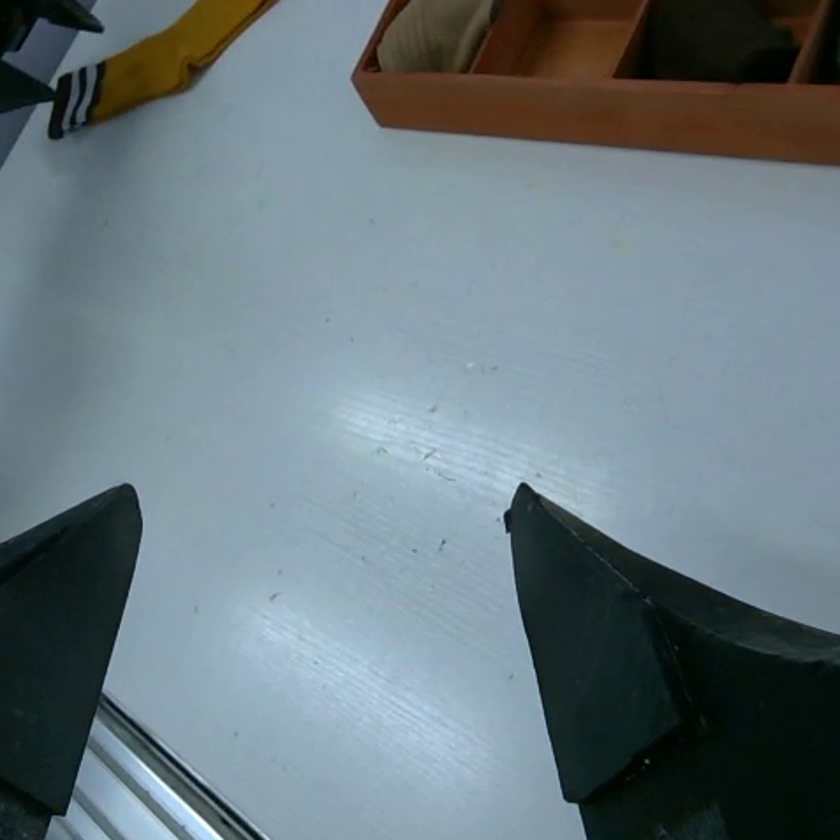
Would moving right or moving left take the gripper away from the brown fabric at pixel <435, 36>? Format: JSON

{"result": "left"}

To align with the stationary gripper, must the wooden tray at pixel <557, 62> move right? Format: JSON

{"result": false}

Is advancing the gripper 600 millimetres enough to take its fingertips past the wooden tray at pixel <557, 62>? Format: JSON

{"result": true}

